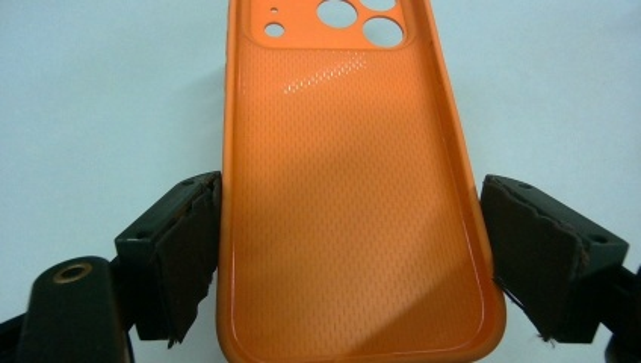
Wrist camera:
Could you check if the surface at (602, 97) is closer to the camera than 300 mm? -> Yep.
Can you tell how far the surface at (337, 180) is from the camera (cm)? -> 9.8 cm.
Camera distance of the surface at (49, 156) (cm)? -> 17.8 cm.
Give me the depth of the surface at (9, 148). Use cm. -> 18.1 cm.
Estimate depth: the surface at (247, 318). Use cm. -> 8.2 cm.
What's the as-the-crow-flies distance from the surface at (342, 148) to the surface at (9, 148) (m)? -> 0.197 m.
